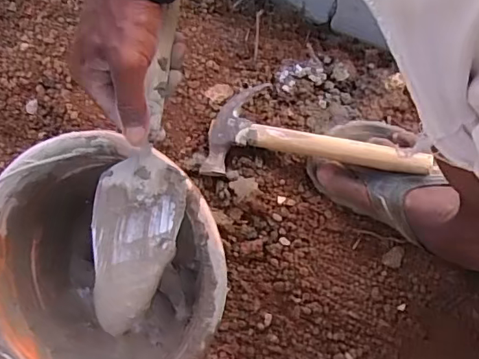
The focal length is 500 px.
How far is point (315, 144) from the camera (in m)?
0.571
